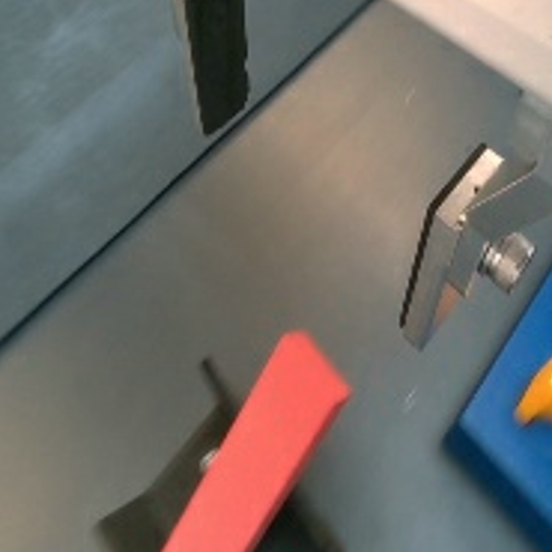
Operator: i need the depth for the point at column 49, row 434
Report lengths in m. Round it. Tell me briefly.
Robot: Somewhere near 0.36 m.
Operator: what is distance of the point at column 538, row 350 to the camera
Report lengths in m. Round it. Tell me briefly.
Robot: The point at column 538, row 350 sits about 0.31 m away.
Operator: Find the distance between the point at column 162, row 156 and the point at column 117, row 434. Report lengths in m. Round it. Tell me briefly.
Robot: It's about 0.18 m.
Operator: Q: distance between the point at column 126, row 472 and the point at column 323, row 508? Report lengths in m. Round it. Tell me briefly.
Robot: 0.15 m or so.
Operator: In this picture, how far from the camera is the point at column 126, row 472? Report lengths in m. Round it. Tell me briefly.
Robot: Close to 0.34 m.
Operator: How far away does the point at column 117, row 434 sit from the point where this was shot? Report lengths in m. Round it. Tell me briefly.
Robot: 0.36 m.
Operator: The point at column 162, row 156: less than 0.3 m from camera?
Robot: no
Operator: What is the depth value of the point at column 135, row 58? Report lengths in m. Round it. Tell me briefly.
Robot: The point at column 135, row 58 sits about 0.40 m away.
